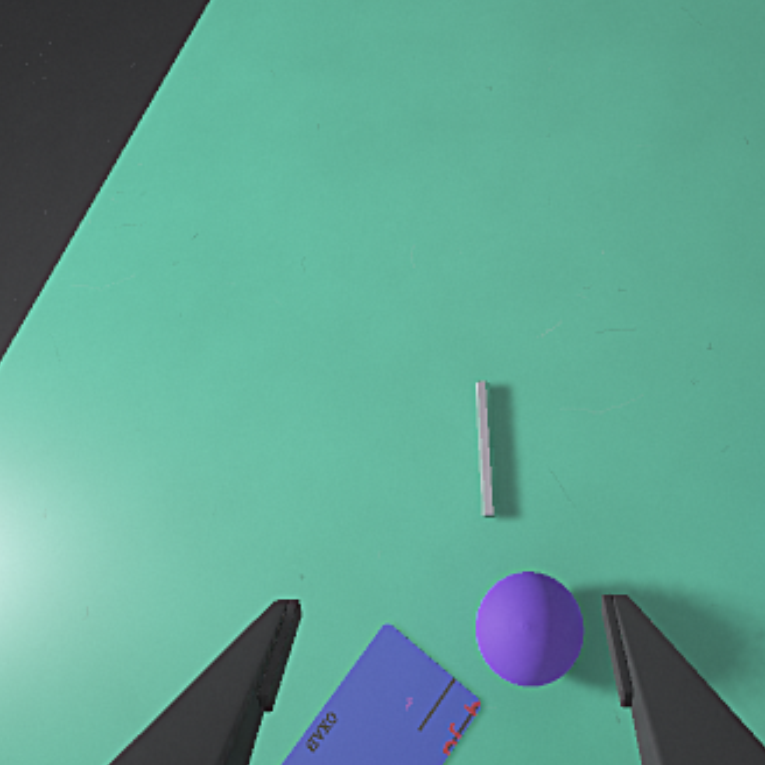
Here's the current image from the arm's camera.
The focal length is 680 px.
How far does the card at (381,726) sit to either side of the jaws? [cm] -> It's 3.5cm to the left.
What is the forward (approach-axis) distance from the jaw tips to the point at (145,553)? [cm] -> Roughly 14.1cm ahead of the tips.
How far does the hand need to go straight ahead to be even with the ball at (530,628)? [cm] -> Around 7.0cm to go.
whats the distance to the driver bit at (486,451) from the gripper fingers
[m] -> Roughly 0.166m.
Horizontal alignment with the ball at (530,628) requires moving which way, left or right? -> Easy: right.
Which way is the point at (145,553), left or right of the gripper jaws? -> The answer is left.
